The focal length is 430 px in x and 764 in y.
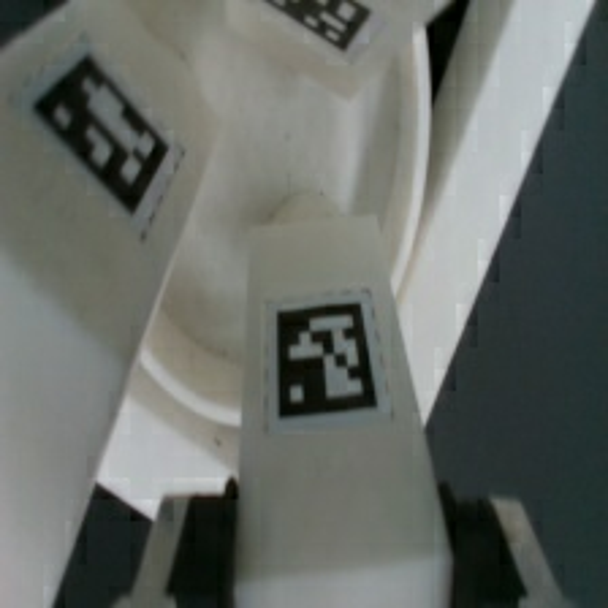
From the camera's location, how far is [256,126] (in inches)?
5.48

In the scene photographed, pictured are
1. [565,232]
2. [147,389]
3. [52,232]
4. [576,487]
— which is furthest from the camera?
[576,487]

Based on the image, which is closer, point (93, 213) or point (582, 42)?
point (93, 213)

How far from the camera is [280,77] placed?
5.40 inches

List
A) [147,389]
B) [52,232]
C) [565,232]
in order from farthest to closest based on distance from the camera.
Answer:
1. [565,232]
2. [147,389]
3. [52,232]

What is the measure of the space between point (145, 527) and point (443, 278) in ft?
0.423

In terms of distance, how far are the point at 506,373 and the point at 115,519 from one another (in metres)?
0.162

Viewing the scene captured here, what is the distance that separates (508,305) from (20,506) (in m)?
0.161

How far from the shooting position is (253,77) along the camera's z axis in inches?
5.37

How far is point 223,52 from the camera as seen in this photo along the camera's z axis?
13.4 centimetres

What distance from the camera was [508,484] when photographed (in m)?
0.185

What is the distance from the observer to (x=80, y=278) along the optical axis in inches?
2.71

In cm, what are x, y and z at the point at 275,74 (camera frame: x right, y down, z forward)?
(-1.1, -4.0, 13.7)

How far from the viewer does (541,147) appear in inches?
6.21

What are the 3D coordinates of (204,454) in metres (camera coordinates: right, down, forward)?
(-0.033, 0.028, 0.137)

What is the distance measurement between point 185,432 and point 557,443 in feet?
0.501

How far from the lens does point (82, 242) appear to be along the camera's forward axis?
0.072m

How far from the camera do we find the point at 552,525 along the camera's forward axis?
191mm

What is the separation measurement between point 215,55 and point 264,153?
0.023m

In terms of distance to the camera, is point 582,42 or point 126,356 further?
point 582,42

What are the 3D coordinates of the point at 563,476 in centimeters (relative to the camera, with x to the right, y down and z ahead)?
(11.0, 4.3, 18.6)

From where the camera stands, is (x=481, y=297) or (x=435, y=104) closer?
(x=435, y=104)

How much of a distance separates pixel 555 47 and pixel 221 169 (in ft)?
0.331
